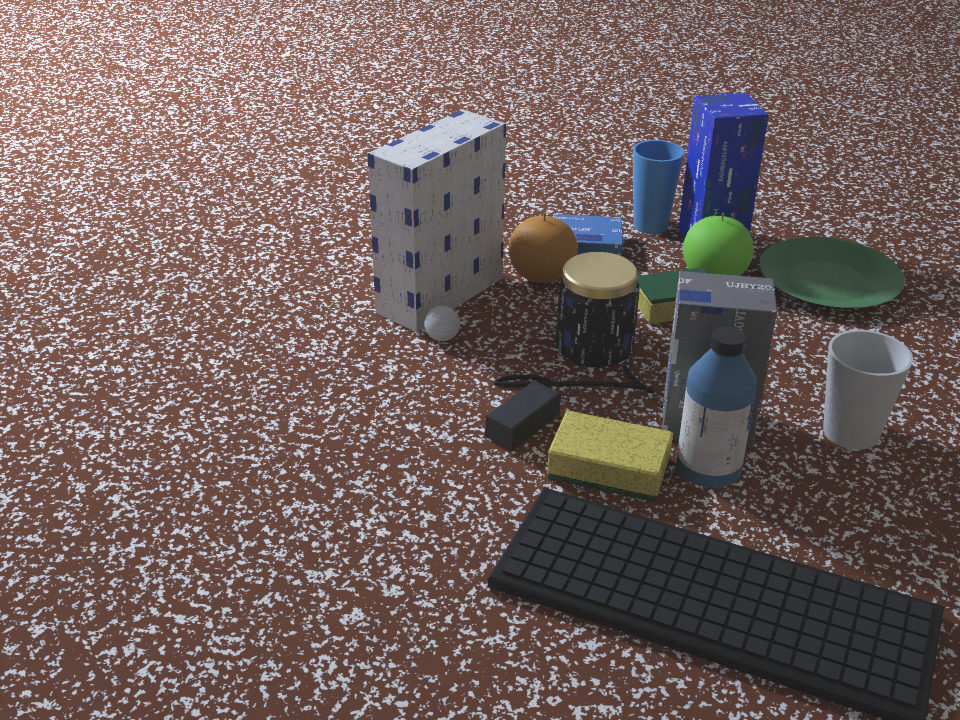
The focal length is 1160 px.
Check which of the ball at (442, 323) and the cup at (860, 391) is farther from the camera. Answer in JSON.
=> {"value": "ball"}
Depth to the keyboard at (726, 604), please. [metres] Answer in JSON.
=> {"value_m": 0.96}
The jar at (597, 309) closer than 0.5m to the lens? Answer in JSON.
=> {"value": false}
I wonder if pixel (657, 168) is further away from the camera than pixel (668, 594). Answer in JSON.
=> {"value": true}
What distance is pixel (539, 126) from the camera at? [metres] Answer in JSON.
=> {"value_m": 1.81}
Pixel (595, 615) is how far from the camera? [metres] Answer in JSON.
=> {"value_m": 0.95}
Need depth of pixel (206, 298) from the camera. [metres] Answer in JSON.
=> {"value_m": 1.38}
What's the camera's distance to pixel (416, 26)? [metres] Answer in JSON.
=> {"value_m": 2.19}
